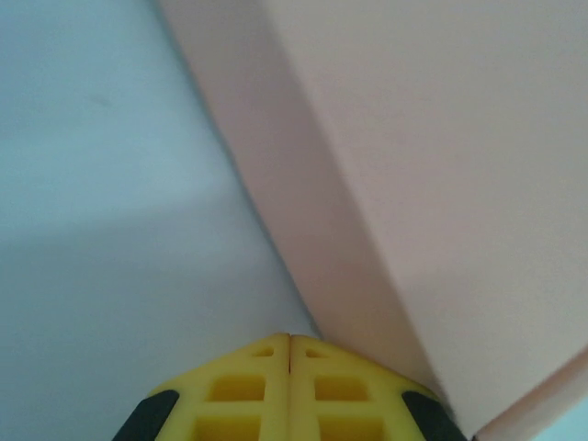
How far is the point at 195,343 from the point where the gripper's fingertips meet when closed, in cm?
2.6

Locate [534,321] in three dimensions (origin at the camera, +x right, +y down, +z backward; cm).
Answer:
(5.1, 2.1, -7.4)

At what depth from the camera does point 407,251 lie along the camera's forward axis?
0.065 metres

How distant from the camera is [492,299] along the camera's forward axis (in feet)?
0.232

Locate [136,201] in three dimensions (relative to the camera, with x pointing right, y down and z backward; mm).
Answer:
(-36, -4, -84)

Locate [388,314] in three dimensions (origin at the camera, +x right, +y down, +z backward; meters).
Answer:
(0.018, 0.018, -0.068)

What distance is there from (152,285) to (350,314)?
4.6 cm

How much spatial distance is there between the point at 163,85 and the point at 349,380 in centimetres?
8.0

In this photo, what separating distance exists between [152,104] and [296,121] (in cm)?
4.2

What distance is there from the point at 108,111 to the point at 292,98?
0.048 metres

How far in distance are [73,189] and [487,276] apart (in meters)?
0.090

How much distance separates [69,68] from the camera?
0.082 metres

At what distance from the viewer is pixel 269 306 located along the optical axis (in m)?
0.093

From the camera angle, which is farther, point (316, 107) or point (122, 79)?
point (122, 79)

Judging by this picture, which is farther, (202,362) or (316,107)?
(202,362)

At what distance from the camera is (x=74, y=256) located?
0.079 metres

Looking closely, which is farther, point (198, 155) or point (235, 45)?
point (198, 155)

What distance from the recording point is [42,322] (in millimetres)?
76

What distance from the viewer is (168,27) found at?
0.089 m

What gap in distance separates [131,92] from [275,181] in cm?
4.2

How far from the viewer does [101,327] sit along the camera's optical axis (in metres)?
0.080

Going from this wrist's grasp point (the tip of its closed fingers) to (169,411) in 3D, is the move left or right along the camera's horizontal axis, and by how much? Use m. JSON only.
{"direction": "left", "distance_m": 0.022}

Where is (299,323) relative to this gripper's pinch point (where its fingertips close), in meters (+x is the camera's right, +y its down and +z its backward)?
(0.000, -0.007, -0.002)

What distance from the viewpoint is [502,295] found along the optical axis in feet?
0.235
